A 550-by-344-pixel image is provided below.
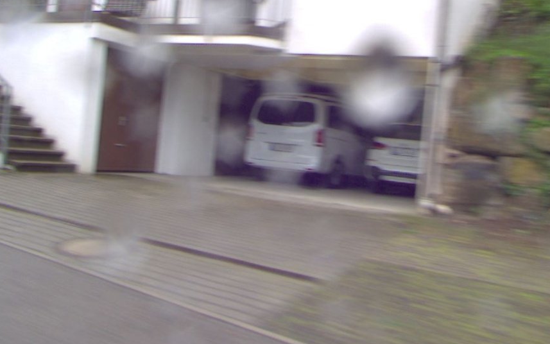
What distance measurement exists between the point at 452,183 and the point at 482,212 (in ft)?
1.87

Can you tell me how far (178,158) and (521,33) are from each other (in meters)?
7.06

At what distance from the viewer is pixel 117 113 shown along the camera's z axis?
12239mm

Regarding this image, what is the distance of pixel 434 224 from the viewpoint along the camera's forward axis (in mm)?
8636

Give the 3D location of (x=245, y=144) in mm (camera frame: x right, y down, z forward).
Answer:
(-727, -681, 15891)

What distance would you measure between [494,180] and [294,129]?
5.30 meters

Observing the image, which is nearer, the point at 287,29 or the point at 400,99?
the point at 287,29

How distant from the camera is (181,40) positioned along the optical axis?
1108cm

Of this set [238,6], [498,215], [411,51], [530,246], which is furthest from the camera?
[238,6]

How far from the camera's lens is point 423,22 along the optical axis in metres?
9.43

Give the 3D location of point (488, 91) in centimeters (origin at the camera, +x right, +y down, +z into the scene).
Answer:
(319, -116, 925)

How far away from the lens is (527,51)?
957 centimetres

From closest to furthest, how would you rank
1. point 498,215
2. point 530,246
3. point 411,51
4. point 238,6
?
1. point 530,246
2. point 498,215
3. point 411,51
4. point 238,6

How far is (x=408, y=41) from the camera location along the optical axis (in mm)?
9575

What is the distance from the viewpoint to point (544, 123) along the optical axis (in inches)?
352

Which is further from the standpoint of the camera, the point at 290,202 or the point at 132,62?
the point at 132,62

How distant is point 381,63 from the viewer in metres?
10.1

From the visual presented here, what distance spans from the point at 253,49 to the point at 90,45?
275cm

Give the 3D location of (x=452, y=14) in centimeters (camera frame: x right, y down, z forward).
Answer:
(266, -227, 925)

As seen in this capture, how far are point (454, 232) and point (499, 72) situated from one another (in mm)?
2620

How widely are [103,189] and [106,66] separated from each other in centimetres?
302

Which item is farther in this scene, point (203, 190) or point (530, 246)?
point (203, 190)

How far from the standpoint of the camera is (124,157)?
12.5 m
